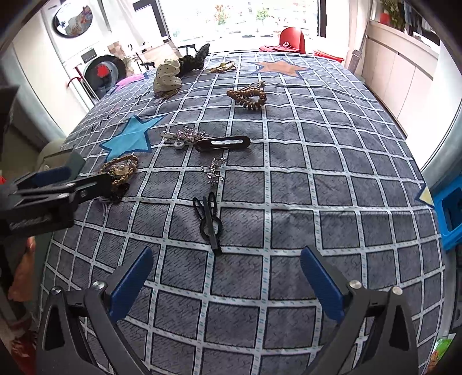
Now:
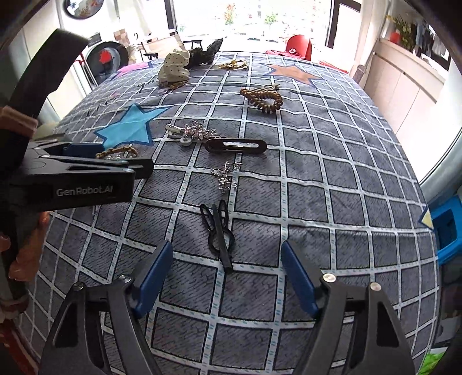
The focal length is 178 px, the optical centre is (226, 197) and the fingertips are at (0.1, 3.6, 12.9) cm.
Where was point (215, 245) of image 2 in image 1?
[206, 231]
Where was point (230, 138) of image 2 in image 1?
[217, 137]
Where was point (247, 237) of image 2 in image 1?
[233, 223]
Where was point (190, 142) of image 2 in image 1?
[183, 145]
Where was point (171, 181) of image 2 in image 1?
[167, 180]
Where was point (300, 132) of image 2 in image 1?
[284, 124]
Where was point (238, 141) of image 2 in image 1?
[225, 139]
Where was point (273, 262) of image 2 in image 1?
[258, 243]
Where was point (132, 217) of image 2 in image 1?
[136, 214]
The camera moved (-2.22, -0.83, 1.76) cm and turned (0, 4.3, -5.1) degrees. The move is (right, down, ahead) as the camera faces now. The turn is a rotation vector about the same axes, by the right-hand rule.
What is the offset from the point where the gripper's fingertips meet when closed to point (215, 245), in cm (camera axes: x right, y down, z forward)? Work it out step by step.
Match in image 1: (206, 231)
Lens distortion: small
Corrected for the turn = (206, 231) rotated by (0, -4.3, 5.1) degrees = (189, 229)
Shift in x = 189 − 215 = -26 px
Pixels from centre = 189 − 226 = -37 px
Depth = (focal length × move right − pixels from centre × move ahead) ÷ shift = (178 × (-2.22) − (-37) × 1.76) ÷ (-26) = (-395.16 − (-65.12)) ÷ (-26) = -330.04 ÷ (-26) = 12.7 cm
Right of the camera = (x − centre x) × depth ÷ focal length = (215 − 226) × 12.7 ÷ 178 = -0.8 cm
Down from the camera = (y − centre y) × depth ÷ focal length = (245 − 197) × 12.7 ÷ 178 = 3.4 cm
Offset = (right, down, depth) − fingertips = (-0.8, 3.4, 12.7) − (0.1, 3.6, 12.9) = (-0.9, -0.2, -0.2) cm
If I closed now, would that point be between the fingertips? yes
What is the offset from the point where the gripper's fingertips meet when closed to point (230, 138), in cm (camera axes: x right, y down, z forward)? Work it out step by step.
Match in image 1: (217, 137)
Lens distortion: small
Corrected for the turn = (217, 137) rotated by (0, -4.3, 5.1) degrees = (209, 136)
Shift in x = 209 − 230 = -21 px
Pixels from centre = 209 − 226 = -17 px
Depth = (focal length × move right − pixels from centre × move ahead) ÷ shift = (178 × (-2.22) − (-17) × 1.76) ÷ (-21) = (-395.16 − (-29.92)) ÷ (-21) = -365.24 ÷ (-21) = 17.4 cm
Right of the camera ≈ 0.4 cm
Down from the camera ≈ -6.0 cm
Offset = (right, down, depth) − fingertips = (0.4, -6.0, 17.4) − (0.1, 3.6, 12.9) = (0.3, -9.6, 4.5) cm
If I closed now, would that point be between the fingertips? no
